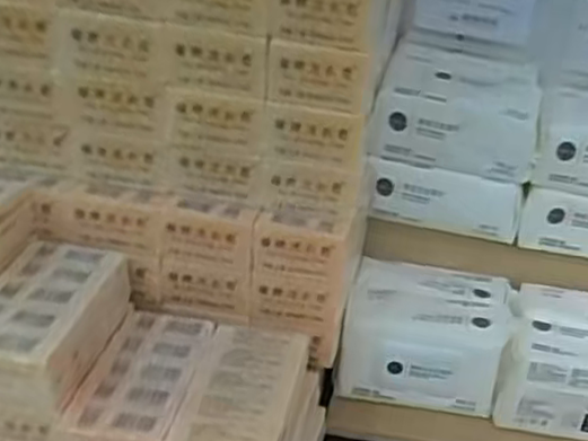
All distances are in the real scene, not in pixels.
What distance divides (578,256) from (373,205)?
250mm

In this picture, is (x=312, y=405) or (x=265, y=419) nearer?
(x=265, y=419)

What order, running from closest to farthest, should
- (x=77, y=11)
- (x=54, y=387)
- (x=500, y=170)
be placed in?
(x=54, y=387)
(x=77, y=11)
(x=500, y=170)

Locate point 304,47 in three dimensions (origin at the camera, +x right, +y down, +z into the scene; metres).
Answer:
(0.012, -0.147, 0.730)

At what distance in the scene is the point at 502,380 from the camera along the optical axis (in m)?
0.845

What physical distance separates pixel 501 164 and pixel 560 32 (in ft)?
0.743

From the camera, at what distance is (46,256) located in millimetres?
776

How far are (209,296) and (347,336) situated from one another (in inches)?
5.99

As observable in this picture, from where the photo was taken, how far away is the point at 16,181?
0.815m

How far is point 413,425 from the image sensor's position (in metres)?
0.849

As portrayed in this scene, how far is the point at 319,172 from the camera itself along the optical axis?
759 mm

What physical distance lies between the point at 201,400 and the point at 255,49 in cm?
30.5

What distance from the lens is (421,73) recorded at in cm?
91.6

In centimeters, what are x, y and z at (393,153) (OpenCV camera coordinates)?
(11.3, -7.3, 91.0)

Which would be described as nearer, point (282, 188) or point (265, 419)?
point (265, 419)

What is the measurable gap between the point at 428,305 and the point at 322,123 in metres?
0.253

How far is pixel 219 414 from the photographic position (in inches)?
26.44

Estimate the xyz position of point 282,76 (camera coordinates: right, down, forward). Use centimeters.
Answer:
(-0.6, -12.3, 73.2)

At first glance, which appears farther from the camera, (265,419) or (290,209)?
(290,209)

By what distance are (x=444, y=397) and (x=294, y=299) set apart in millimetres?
212

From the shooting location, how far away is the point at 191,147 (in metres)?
0.782

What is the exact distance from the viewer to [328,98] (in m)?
0.734

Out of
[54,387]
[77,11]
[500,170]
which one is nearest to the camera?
[54,387]
